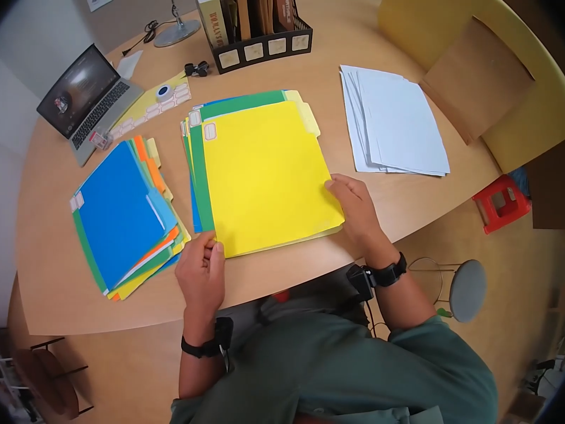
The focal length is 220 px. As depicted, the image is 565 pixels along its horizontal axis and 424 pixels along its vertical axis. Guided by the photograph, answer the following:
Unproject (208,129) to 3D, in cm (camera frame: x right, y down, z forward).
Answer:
(-15.7, -17.7, 42.5)

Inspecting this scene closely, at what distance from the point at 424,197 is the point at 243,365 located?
49.6 centimetres

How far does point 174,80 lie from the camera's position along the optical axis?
496 mm

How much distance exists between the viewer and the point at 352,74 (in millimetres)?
479

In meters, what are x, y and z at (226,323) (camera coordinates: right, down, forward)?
(-0.105, 0.214, 0.366)

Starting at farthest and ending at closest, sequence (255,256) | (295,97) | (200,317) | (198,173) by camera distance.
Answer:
(295,97), (198,173), (255,256), (200,317)

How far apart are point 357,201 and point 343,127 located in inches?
8.35

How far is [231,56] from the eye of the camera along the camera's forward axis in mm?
448

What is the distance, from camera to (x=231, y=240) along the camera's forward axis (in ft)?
1.21

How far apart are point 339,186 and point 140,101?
1.963ft

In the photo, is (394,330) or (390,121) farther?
(390,121)

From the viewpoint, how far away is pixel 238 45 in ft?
1.39

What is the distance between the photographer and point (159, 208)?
37.3 cm

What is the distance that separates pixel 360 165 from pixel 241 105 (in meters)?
0.29

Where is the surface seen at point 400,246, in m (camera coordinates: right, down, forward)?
(0.693, 0.201, 1.122)

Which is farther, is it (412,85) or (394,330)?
(412,85)

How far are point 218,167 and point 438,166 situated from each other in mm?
504

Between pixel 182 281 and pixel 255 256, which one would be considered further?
pixel 255 256

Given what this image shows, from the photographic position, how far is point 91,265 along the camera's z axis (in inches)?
13.65

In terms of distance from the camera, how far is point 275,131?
411 millimetres

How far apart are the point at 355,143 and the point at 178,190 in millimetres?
382

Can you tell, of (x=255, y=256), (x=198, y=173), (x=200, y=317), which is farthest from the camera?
(x=198, y=173)

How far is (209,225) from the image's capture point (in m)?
0.38
